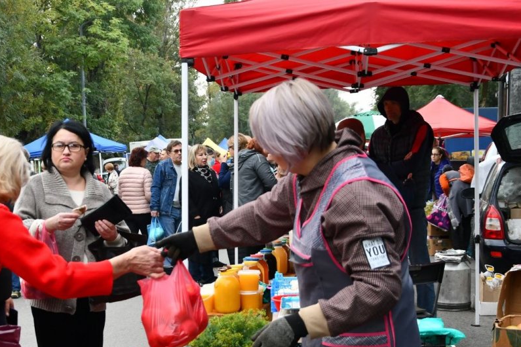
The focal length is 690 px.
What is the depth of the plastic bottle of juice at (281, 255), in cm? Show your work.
Edge pixels: (276, 240), (285, 274)
Physical size ~ 41.1 cm
Size in pixels = sqrt((285 - 276)**2 + (274 - 240)**2) = 35 px
Distance from the camera = focal length * physical size / size in pixels = 690 * 41.1 / 35 = 810.3 cm
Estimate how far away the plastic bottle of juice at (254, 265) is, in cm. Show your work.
Edge pixels: (243, 259), (269, 277)
Physical size ~ 33.6 cm
Size in pixels = sqrt((269 - 243)**2 + (277 - 259)**2) = 32 px
Distance from the camera = focal length * physical size / size in pixels = 690 * 33.6 / 32 = 724.5 cm
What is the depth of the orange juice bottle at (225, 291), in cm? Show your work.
Edge pixels: (227, 270), (229, 313)
Physical size ~ 40.0 cm
Size in pixels = sqrt((229 - 227)**2 + (313 - 270)**2) = 43 px
Distance from the camera = focal length * physical size / size in pixels = 690 * 40.0 / 43 = 641.9 cm
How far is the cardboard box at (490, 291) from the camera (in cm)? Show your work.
Edge pixels: (482, 276), (482, 301)
Physical size ~ 29.0 cm
Size in pixels = 301 - 276 = 25 px
Distance from the camera = focal length * physical size / size in pixels = 690 * 29.0 / 25 = 800.4 cm
